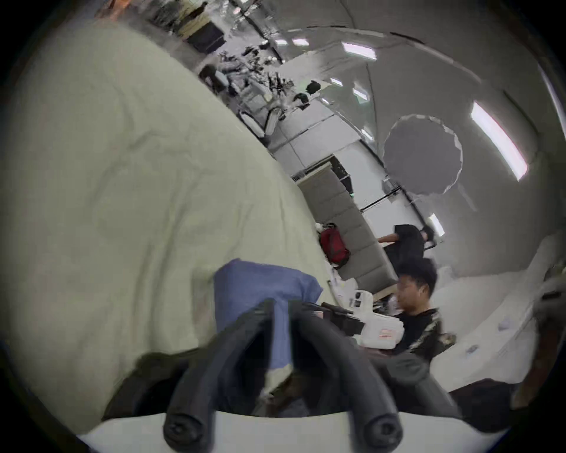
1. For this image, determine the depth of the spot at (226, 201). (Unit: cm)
about 31.5 centimeters
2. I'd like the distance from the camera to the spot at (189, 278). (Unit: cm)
about 16.1 centimeters
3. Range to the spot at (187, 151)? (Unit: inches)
about 10.5 inches
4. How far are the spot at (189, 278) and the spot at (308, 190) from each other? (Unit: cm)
about 136.7 centimeters
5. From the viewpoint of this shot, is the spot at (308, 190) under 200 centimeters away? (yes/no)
yes
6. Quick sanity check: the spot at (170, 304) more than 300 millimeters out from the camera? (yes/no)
no
